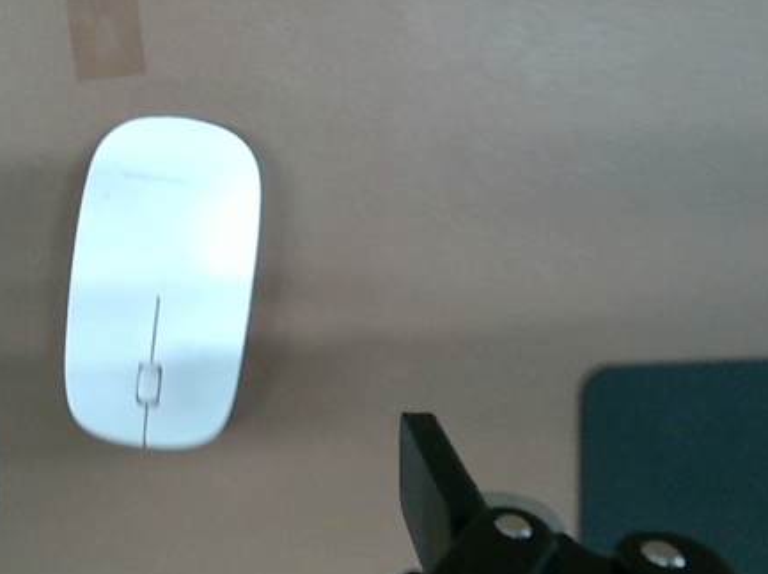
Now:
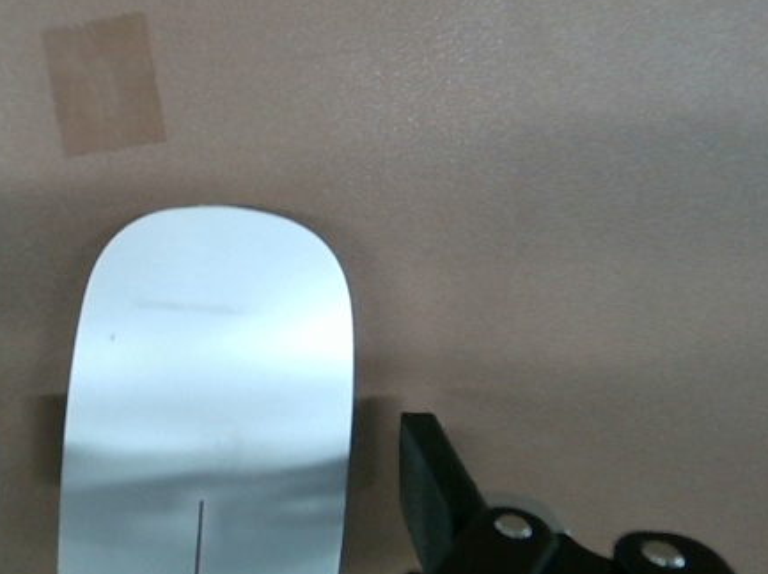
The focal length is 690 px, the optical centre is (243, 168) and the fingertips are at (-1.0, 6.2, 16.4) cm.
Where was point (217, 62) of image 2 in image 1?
[182, 22]
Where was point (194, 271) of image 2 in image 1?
[160, 158]
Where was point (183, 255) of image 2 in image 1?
[153, 148]
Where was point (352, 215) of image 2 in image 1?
[269, 131]
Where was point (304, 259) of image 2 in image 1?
[233, 156]
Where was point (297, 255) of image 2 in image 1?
[228, 153]
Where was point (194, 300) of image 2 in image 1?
[159, 174]
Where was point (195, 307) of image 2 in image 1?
[160, 178]
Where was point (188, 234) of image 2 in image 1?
[157, 134]
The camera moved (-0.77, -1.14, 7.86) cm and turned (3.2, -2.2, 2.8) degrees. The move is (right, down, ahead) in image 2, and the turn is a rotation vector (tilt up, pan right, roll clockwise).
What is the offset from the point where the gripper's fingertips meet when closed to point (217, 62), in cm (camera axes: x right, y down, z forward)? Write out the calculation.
Same point in image 1: (182, 22)
Lens distortion: small
Corrected for the turn = (182, 22) rotated by (-3.2, 2.2, -2.8) degrees = (203, 65)
Parallax in x = 203 - 217 = -14 px
Pixels from centre = 203 - 243 = -40 px
Depth = (focal length × move right - pixels from centre × move ahead) / parallax = (690 × (-0.77) - (-40) × 7.86) / (-14) = (-531.3 - (-314.4)) / (-14) = -216.9 / (-14) = 15.5 cm
Right of the camera = (x - centre x) × depth / focal length = (217 - 243) × 15.5 / 690 = -0.6 cm
Down from the camera = (y - centre y) × depth / focal length = (62 - 168) × 15.5 / 690 = -2.4 cm
Offset = (right, down, depth) - fingertips = (-0.6, -2.4, 15.5) - (-1.0, 6.2, 16.4) = (0.4, -8.6, -0.9) cm
Would the fingertips close on that exact spot? no
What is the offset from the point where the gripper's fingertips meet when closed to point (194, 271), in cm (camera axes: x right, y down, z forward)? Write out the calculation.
Same point in image 1: (160, 158)
Lens distortion: small
Corrected for the turn = (160, 158) rotated by (-3.2, 2.2, -2.8) degrees = (187, 200)
Parallax in y = 200 - 271 = -71 px
Pixels from centre = 200 - 168 = 32 px
Depth = (focal length × move down - pixels from centre × move ahead) / parallax = (690 × (-1.14) - 32 × 7.86) / (-71) = (-786.6 - 251.52) / (-71) = -1038.12 / (-71) = 14.6 cm
Right of the camera = (x - centre x) × depth / focal length = (194 - 243) × 14.6 / 690 = -1.0 cm
Down from the camera = (y - centre y) × depth / focal length = (271 - 168) × 14.6 / 690 = 2.2 cm
Offset = (right, down, depth) - fingertips = (-1.0, 2.2, 14.6) - (-1.0, 6.2, 16.4) = (0.0, -4.0, -1.8) cm
Would the fingertips close on that exact spot? no
